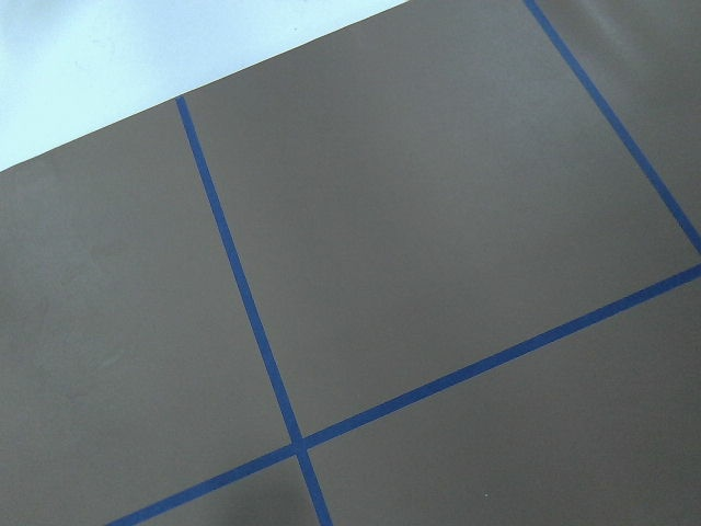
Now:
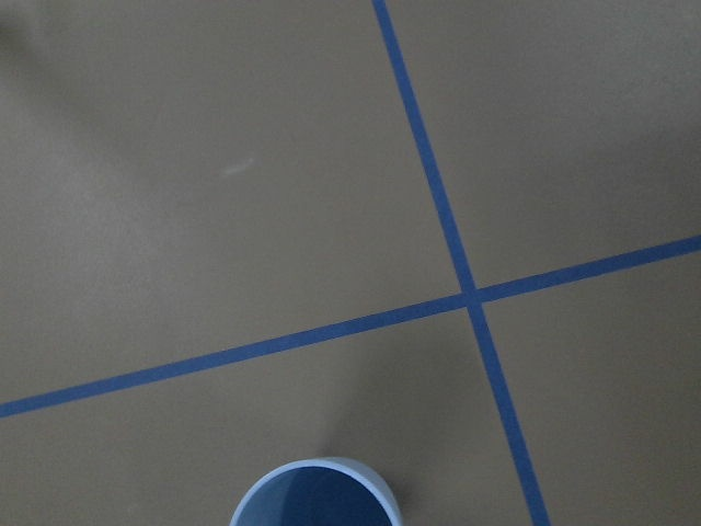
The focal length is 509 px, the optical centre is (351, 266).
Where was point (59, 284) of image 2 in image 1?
out of view
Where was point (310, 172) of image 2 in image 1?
[169, 356]
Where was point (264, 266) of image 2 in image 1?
[138, 442]
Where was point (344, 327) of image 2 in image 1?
[204, 485]
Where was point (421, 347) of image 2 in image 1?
[264, 493]
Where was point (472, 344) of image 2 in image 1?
[302, 485]
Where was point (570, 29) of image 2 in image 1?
[357, 214]
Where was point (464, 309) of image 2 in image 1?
[294, 457]
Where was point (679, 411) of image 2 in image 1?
[456, 516]
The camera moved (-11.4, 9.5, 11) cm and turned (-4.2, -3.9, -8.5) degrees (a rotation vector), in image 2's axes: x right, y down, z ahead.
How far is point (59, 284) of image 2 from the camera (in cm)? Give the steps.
Match in image 1: out of view, so can't triangulate
Depth by eye ≈ 38.0 cm
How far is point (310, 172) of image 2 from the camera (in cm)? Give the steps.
Match in image 1: (169, 356)
Lens distortion: small
With the camera's turn undone = (169, 356) rotated by (4.2, 3.9, 8.5) degrees = (200, 292)
Parallax in y = 292 − 172 = 120 px
Pixels from centre = 292 − 266 = 26 px
Depth = (focal length × move down − pixels from centre × move ahead) ÷ parallax = (509 × 9.5 − 26 × 11) ÷ 120 = (4835.5 − 286) ÷ 120 = 4549.5 ÷ 120 = 37.9 cm
